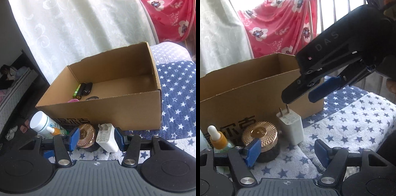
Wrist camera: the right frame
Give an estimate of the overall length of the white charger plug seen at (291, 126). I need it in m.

0.064

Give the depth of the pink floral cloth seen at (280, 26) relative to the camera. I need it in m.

1.163

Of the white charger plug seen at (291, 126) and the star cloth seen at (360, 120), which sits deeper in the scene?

star cloth

